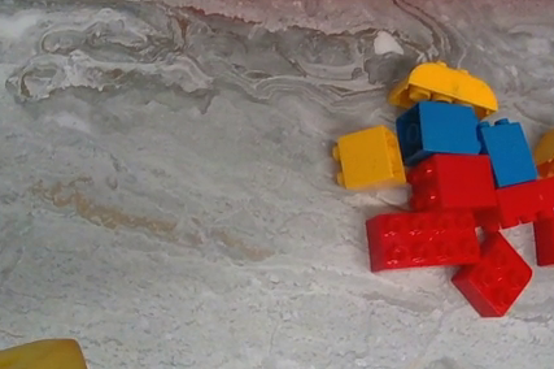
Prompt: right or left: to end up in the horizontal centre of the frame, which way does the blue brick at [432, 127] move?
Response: Left.

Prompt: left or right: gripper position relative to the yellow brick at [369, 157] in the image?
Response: Left.

